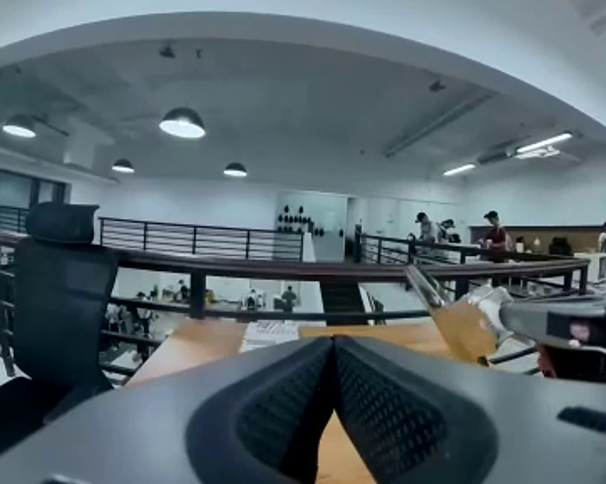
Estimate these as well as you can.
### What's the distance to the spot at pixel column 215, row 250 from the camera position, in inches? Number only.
363.9

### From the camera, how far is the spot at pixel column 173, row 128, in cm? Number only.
319.1

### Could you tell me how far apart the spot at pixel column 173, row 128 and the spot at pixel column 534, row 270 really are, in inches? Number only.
169.2

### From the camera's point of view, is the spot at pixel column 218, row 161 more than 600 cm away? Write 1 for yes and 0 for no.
1

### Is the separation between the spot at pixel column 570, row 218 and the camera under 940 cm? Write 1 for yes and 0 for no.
1

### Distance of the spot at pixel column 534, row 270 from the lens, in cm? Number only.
135.2

